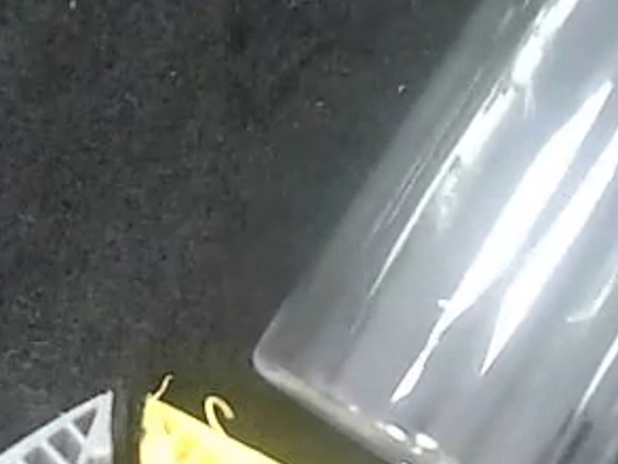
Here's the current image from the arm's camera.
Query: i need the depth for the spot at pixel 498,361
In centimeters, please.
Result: ~14.0 cm.
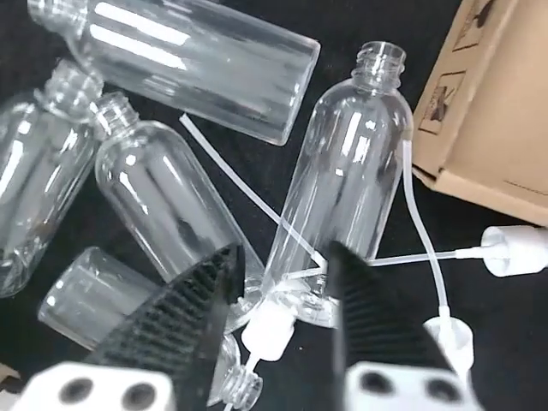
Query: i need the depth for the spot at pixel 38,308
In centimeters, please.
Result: ~22.1 cm.
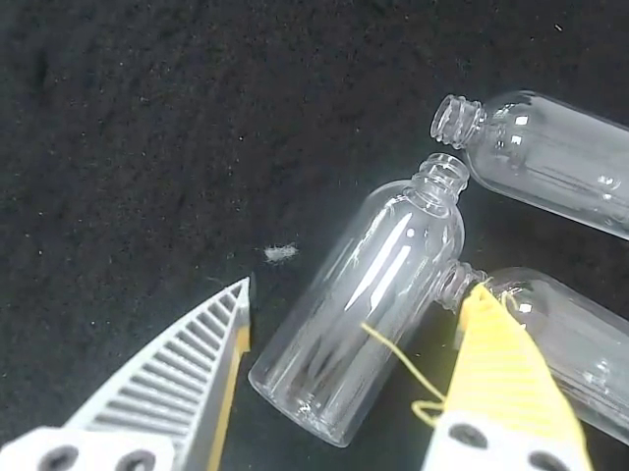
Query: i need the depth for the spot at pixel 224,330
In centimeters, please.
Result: ~11.1 cm.
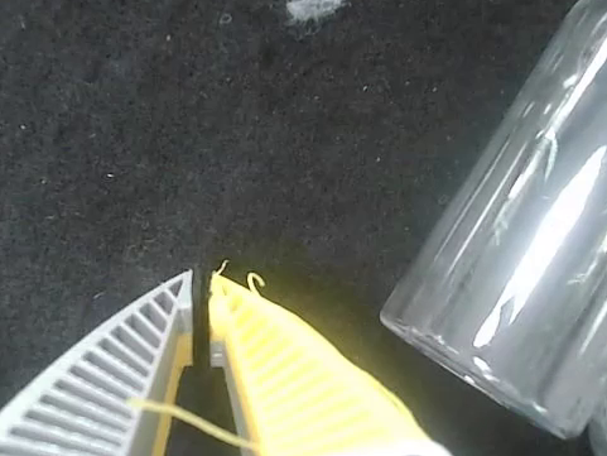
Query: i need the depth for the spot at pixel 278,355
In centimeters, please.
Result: ~10.0 cm.
